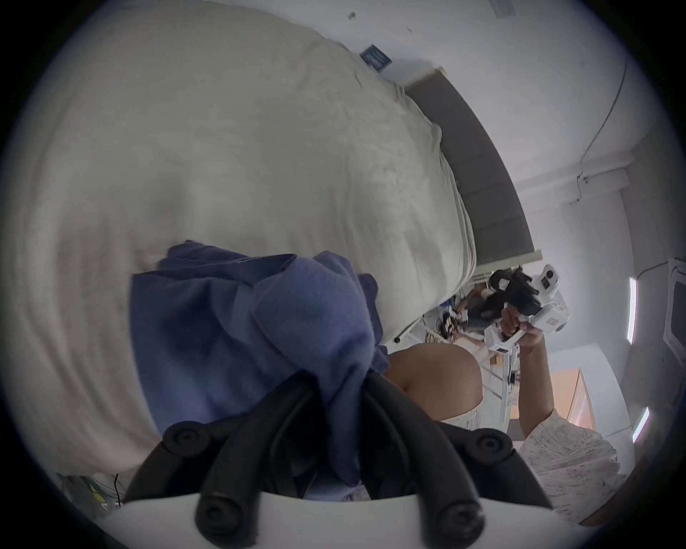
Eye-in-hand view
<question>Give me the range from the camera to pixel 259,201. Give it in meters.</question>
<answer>0.191 meters</answer>
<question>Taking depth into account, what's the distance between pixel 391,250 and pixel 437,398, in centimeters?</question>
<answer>28.3 centimeters</answer>
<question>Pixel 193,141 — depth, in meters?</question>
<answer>0.140 meters</answer>
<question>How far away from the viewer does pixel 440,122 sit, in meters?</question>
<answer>0.763 meters</answer>
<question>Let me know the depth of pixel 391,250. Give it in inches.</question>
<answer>13.8 inches</answer>
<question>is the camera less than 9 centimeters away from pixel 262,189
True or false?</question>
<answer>false</answer>
